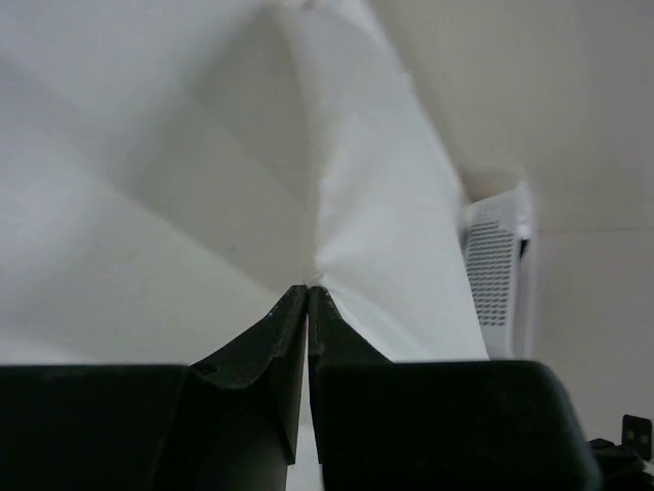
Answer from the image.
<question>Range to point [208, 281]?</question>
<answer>28.7 centimeters</answer>
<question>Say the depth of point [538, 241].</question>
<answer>93.0 centimeters</answer>
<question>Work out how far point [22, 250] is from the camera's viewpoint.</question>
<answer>19.5 centimeters</answer>
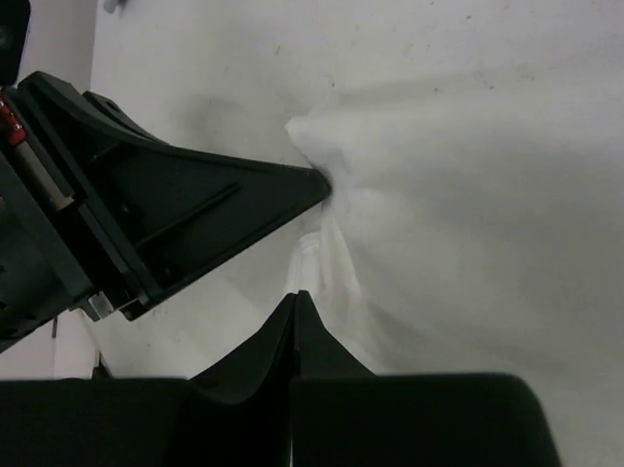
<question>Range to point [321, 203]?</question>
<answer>21.2 centimeters</answer>
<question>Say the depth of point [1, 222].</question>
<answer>16.3 centimeters</answer>
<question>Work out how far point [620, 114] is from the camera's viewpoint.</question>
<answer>12.1 centimeters</answer>
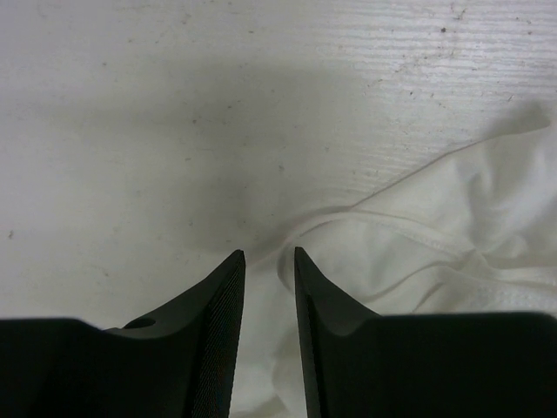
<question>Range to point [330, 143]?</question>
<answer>14.0 centimeters</answer>
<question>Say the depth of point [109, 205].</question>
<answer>16.4 centimeters</answer>
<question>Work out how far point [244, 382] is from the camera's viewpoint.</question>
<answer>18.9 centimeters</answer>
